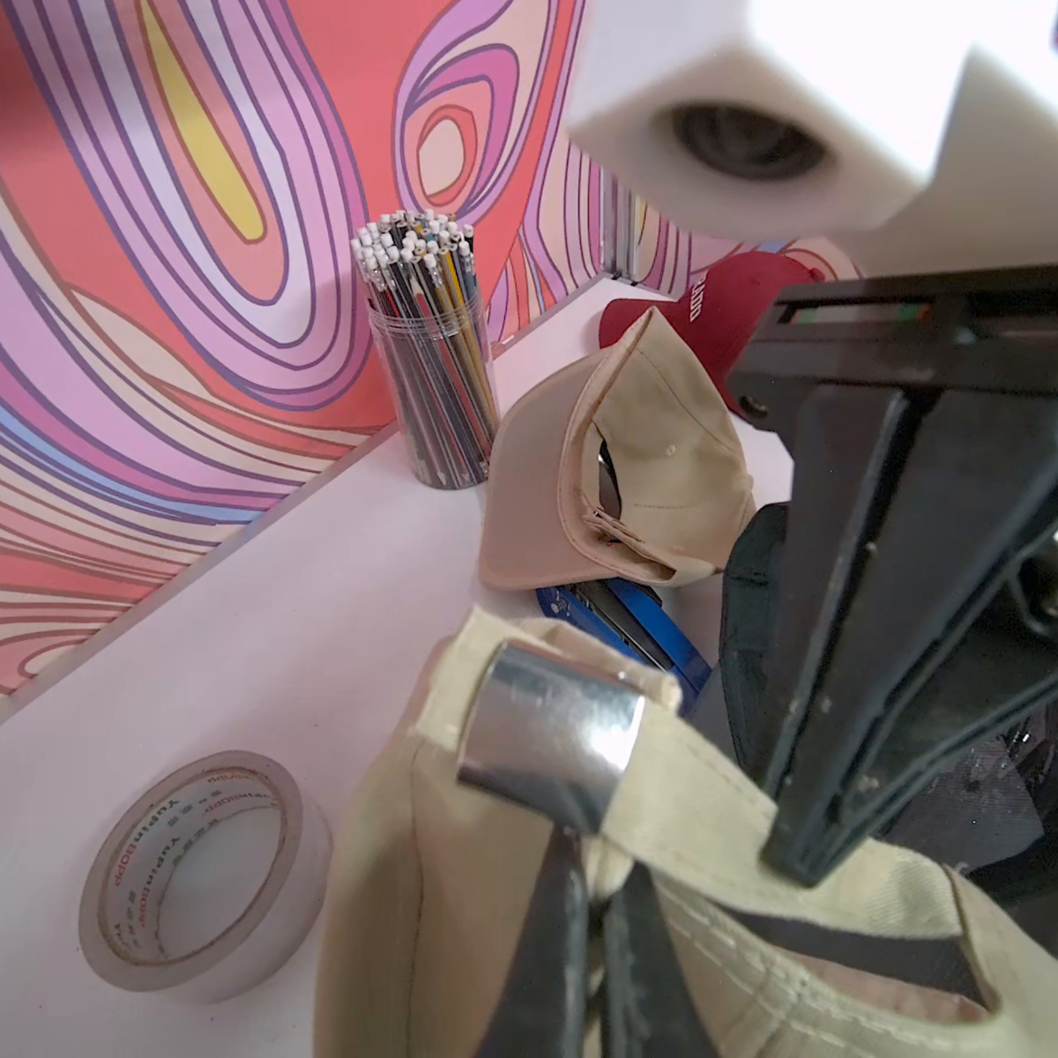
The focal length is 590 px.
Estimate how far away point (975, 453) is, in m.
0.09
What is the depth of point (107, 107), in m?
0.35
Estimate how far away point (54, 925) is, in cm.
30.8
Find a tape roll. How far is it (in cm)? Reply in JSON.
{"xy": [233, 784], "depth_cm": 31.9}
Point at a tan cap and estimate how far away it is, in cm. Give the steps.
Pixel: (638, 398)
Edges: (493, 451), (740, 445)
Size in the image = sqrt((740 - 493)**2 + (451 - 445)**2) = 247 px
True size ~ 19.9 cm
Distance from the camera = focal length * true size / size in the image = 590 * 19.9 / 247 = 47.5 cm
